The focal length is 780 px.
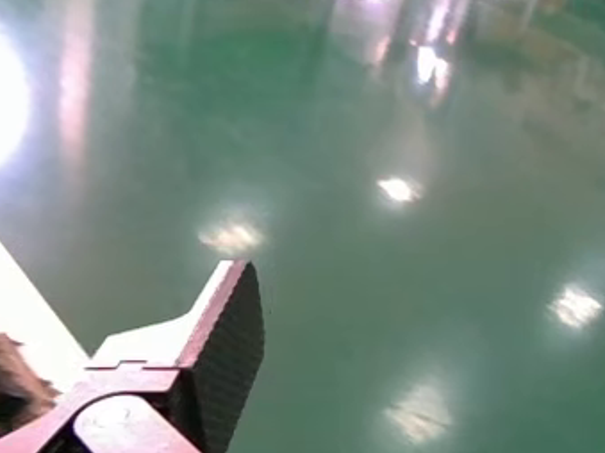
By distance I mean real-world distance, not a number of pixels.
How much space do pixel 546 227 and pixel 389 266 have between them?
0.677 m

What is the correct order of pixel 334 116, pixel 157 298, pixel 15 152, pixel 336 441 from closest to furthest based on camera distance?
pixel 336 441
pixel 157 298
pixel 15 152
pixel 334 116

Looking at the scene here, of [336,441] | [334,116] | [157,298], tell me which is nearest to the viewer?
[336,441]

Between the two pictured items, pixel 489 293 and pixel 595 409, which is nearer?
pixel 595 409

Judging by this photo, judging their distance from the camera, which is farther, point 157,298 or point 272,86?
point 272,86

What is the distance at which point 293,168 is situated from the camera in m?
2.674

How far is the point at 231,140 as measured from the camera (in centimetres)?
275.6

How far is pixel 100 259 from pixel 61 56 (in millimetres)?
1208

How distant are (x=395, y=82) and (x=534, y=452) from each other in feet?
6.714

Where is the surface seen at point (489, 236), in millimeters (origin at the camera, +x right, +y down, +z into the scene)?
(616, 32, 2499)

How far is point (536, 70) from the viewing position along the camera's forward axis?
12.793 feet

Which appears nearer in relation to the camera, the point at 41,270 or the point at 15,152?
the point at 41,270

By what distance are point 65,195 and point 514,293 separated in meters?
1.307

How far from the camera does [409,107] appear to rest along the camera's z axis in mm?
3235

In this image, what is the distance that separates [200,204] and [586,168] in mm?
1595

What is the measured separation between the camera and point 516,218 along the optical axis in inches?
103.60

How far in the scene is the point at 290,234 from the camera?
2351 mm

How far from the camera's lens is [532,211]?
2.683 m

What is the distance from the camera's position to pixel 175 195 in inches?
95.38

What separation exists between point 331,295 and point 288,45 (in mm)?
1733

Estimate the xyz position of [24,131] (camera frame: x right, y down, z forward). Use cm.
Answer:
(-82.5, -29.0, 258.7)

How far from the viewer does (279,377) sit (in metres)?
1.865

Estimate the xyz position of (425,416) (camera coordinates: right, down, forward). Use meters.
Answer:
(0.290, 0.447, 1.804)
